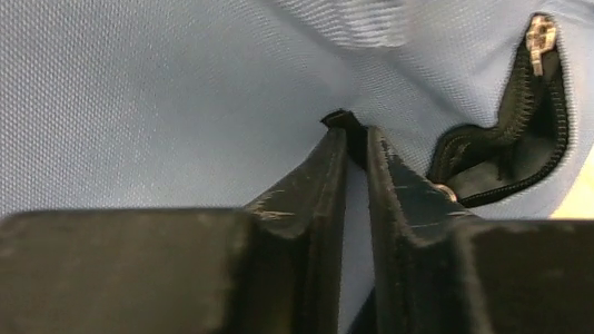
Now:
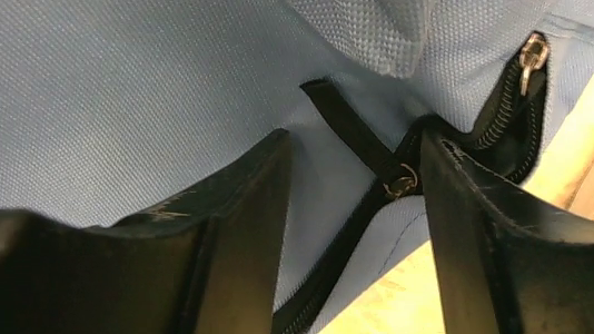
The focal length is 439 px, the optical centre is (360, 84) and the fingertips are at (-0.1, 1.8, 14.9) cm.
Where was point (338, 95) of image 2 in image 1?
[357, 123]
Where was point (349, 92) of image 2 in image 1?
[372, 118]
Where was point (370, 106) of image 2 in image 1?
[397, 128]
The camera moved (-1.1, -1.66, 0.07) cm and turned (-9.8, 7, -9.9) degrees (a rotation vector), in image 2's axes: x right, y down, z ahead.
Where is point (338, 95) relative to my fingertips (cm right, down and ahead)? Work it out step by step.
Same point in image 1: (357, 123)
Lens distortion: small
With the camera's turn undone = (357, 123) rotated by (9.8, -7, 9.9) degrees = (303, 42)
Disparity in y = 42 − 95 = -53 px
Pixels from centre = 42 − 84 = -42 px
Depth = (focal length × move down − pixels from centre × move ahead) ÷ disparity = (439 × (-1.66) − (-42) × 0.07) ÷ (-53) = (-728.74 − (-2.94)) ÷ (-53) = -725.8 ÷ (-53) = 13.7 cm
Right of the camera = (x − centre x) × depth ÷ focal length = (338 − 360) × 13.7 ÷ 439 = -0.7 cm
Down from the camera = (y − centre y) × depth ÷ focal length = (95 − 84) × 13.7 ÷ 439 = 0.3 cm
Offset = (right, down, depth) − fingertips = (-0.7, 0.3, 13.7) − (-0.1, 1.8, 14.9) = (-0.6, -1.5, -1.2) cm
Would the fingertips close on that exact spot? no
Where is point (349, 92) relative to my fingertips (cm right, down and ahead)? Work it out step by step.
Same point in image 1: (372, 118)
Lens distortion: small
With the camera's turn undone = (372, 118) rotated by (9.8, -7, 9.9) degrees = (319, 40)
Disparity in y = 40 − 92 = -52 px
Pixels from centre = 40 − 84 = -44 px
Depth = (focal length × move down − pixels from centre × move ahead) ÷ disparity = (439 × (-1.66) − (-44) × 0.07) ÷ (-52) = (-728.74 − (-3.08)) ÷ (-52) = -725.66 ÷ (-52) = 14.0 cm
Right of the camera = (x − centre x) × depth ÷ focal length = (349 − 360) × 14.0 ÷ 439 = -0.4 cm
Down from the camera = (y − centre y) × depth ÷ focal length = (92 − 84) × 14.0 ÷ 439 = 0.3 cm
Offset = (right, down, depth) − fingertips = (-0.4, 0.3, 14.0) − (-0.1, 1.8, 14.9) = (-0.3, -1.5, -0.9) cm
Would the fingertips close on that exact spot? maybe
